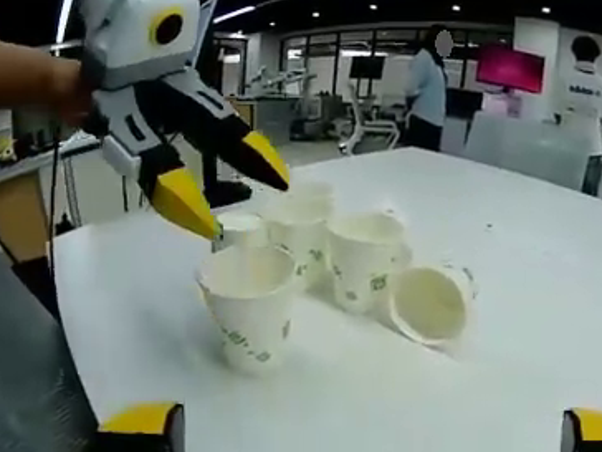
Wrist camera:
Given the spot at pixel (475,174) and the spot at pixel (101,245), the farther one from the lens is the spot at pixel (475,174).
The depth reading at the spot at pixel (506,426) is 18.9 centimetres.
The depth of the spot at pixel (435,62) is 246.2 centimetres.
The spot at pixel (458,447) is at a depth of 18.0 centimetres.
